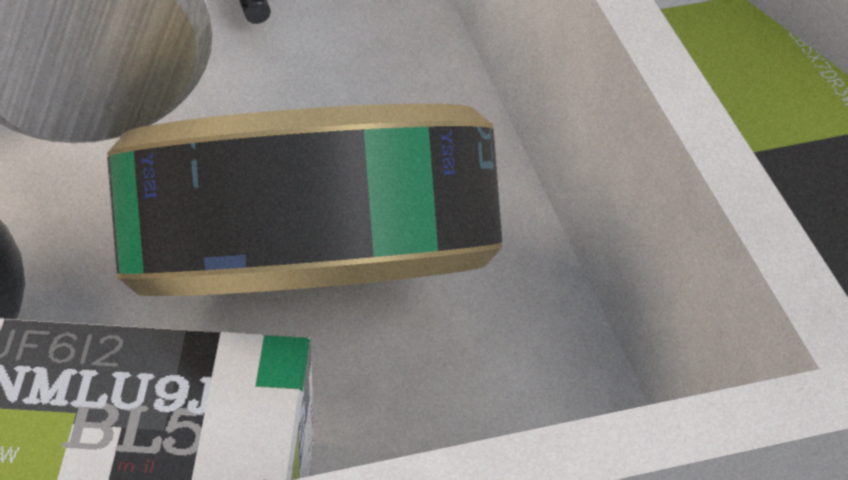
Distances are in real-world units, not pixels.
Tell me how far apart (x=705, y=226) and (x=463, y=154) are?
51mm

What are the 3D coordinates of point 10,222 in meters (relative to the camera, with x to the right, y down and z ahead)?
(-0.106, -0.004, 0.361)

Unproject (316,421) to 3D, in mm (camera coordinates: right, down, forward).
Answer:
(-24, 41, 321)

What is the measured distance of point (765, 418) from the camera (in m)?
0.235

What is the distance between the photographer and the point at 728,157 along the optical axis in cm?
28.0

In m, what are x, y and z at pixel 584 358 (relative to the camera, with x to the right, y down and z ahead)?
(0.038, 0.028, 0.336)

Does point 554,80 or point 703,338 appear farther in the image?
point 554,80

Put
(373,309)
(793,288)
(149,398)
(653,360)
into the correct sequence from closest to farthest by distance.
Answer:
(793,288) < (149,398) < (653,360) < (373,309)

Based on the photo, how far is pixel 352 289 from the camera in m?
0.349

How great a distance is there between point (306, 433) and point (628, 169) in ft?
0.301

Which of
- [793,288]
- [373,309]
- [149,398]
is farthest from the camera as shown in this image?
[373,309]

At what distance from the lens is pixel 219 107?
39.6cm

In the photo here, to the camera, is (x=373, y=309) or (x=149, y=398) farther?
(x=373, y=309)

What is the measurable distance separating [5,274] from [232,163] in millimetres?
70

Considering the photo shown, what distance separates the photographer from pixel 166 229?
0.280 metres

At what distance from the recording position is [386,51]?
0.416 metres

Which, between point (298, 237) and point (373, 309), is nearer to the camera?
point (298, 237)

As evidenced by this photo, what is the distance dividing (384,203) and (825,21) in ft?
0.660

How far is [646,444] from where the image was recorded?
0.756 feet

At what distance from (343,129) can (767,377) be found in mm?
93

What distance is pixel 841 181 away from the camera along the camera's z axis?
0.388 m

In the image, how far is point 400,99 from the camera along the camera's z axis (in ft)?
1.315
